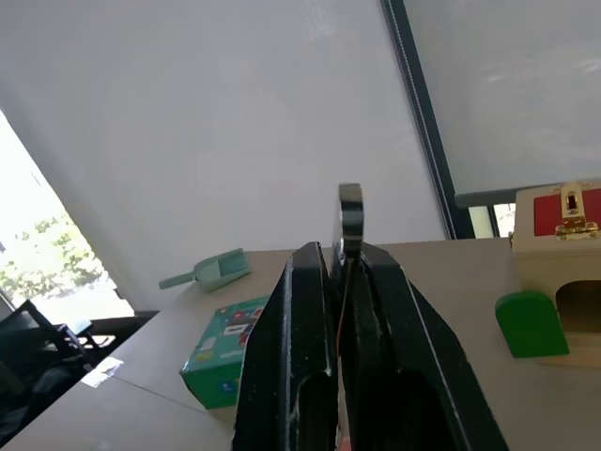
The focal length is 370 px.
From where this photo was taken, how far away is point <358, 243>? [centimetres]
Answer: I'd say 7 cm.
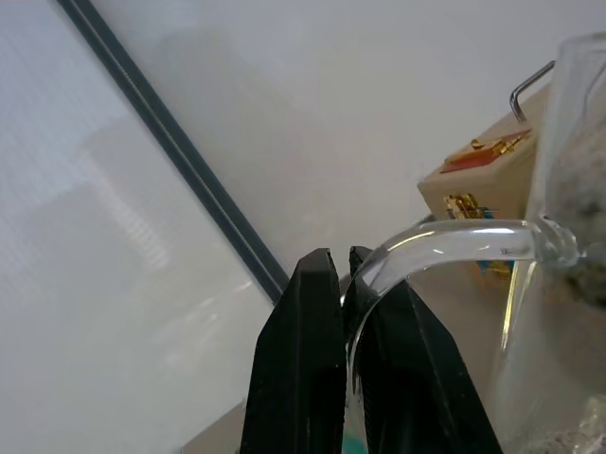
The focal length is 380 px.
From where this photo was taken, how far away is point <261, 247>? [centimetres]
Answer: I'd say 70 cm.
